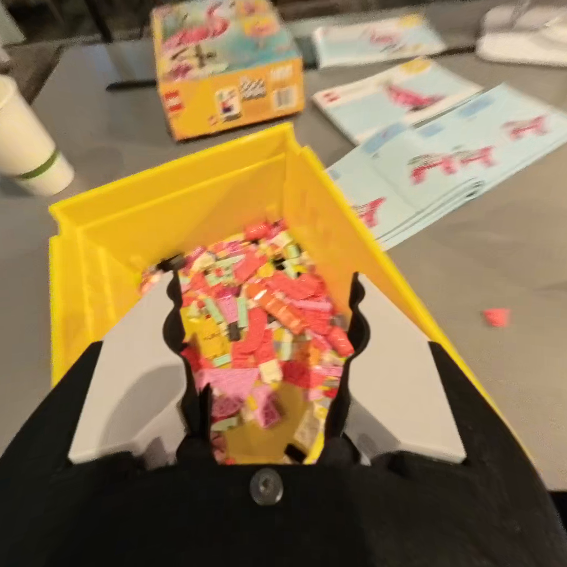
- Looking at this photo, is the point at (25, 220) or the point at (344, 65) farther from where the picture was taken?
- It's the point at (344, 65).
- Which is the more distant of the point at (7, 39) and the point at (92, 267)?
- The point at (7, 39), I'd say.
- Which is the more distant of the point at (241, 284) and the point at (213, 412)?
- The point at (241, 284) sits farther back.
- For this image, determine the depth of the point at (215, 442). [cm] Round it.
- The camera is 21 cm from the point at (215, 442).
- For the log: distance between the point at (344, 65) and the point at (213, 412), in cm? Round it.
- Straight line: 55 cm.
